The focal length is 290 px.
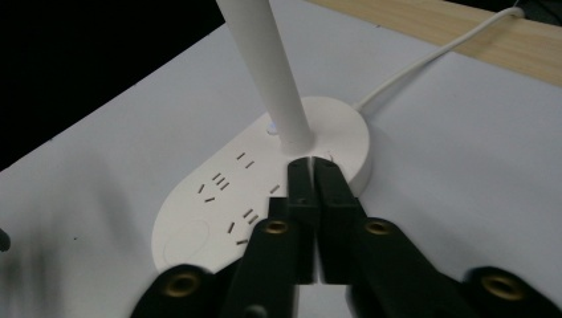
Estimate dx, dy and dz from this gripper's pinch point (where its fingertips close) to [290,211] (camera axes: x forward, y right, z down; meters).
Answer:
(-0.036, -0.006, 0.007)

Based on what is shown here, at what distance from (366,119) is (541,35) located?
188mm

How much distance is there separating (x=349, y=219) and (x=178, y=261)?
0.494ft

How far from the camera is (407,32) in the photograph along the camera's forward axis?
1.062ft

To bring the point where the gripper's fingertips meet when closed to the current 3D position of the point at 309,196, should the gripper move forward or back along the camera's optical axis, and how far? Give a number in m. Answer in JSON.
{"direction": "back", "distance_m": 0.032}

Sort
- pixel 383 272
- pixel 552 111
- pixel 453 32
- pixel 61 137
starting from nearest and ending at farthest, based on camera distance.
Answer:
1. pixel 383 272
2. pixel 552 111
3. pixel 453 32
4. pixel 61 137

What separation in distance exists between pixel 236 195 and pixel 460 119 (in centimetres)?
18.0

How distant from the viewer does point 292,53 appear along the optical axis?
1.096 ft

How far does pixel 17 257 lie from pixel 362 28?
0.424m

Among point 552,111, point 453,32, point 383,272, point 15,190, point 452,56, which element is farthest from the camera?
point 15,190

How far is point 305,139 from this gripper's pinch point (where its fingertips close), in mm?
89

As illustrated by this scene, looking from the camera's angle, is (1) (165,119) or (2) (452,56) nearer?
(2) (452,56)

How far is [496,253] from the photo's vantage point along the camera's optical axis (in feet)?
0.539

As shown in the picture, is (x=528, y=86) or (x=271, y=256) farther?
(x=528, y=86)

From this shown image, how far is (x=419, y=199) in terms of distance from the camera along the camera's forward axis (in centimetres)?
19.5

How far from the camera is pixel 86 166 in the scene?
32.6 cm

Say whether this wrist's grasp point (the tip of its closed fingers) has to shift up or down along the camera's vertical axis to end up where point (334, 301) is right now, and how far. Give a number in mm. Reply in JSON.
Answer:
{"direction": "down", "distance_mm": 80}

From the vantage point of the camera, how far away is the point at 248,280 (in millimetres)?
54

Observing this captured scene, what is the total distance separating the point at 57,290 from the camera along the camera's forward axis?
240 mm

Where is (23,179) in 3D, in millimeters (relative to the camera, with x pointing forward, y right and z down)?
(349, -314, 25)

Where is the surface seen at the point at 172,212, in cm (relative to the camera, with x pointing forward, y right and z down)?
(21.2, -7.9, 4.0)

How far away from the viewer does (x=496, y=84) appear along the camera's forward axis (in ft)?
0.752

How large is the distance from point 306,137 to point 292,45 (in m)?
0.188

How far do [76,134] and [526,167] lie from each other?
465 mm

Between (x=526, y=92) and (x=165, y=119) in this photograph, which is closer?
(x=526, y=92)

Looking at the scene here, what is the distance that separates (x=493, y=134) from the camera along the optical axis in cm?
20.6

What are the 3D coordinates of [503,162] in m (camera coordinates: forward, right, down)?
(0.193, 0.150, 0.002)
